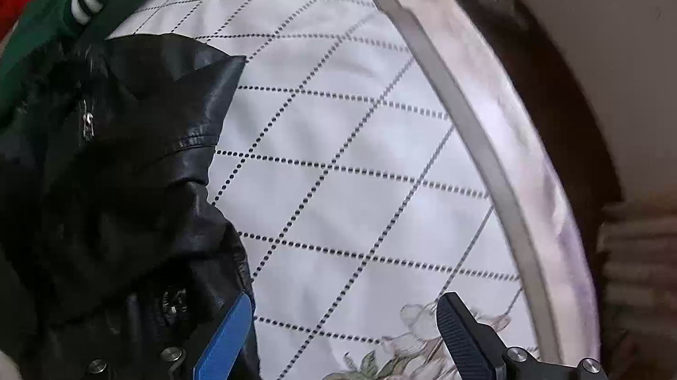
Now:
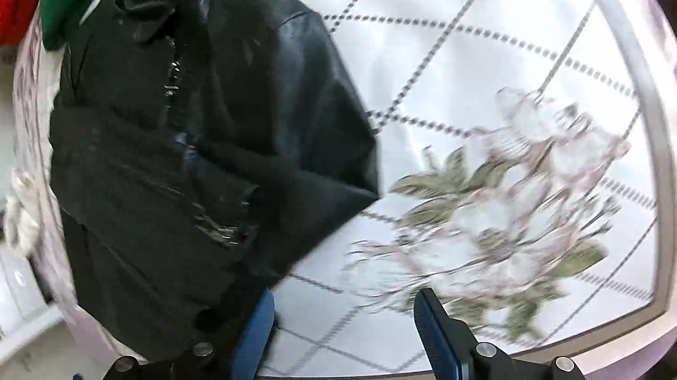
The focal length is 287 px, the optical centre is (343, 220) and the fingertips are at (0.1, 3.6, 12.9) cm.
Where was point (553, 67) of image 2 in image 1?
[449, 278]
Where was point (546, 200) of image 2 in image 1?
[441, 374]
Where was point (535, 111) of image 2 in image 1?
[431, 317]
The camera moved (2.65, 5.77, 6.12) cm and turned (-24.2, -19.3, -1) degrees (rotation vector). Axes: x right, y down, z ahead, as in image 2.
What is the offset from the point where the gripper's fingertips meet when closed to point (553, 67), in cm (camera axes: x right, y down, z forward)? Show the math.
In image 1: (449, 278)
Lens distortion: too large to triangulate
Depth by eye ≈ 12.3 cm
Right of the camera ≈ 13.1 cm
Down from the camera ≈ -9.6 cm
From the fingertips = (right, down, depth) − fingertips = (13.1, -9.6, 12.3) − (0.1, 3.6, 12.9) = (13.0, -13.2, -0.6) cm
Between the fingers? no
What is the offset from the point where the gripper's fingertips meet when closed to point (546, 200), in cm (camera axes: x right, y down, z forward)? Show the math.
In image 1: (441, 374)
Lens distortion: too large to triangulate
Depth by eye ≈ 15.1 cm
Right of the camera ≈ 13.1 cm
Down from the camera ≈ -1.3 cm
From the fingertips = (right, down, depth) − fingertips = (13.1, -1.3, 15.1) − (0.1, 3.6, 12.9) = (13.0, -4.9, 2.2) cm
Between the fingers? no
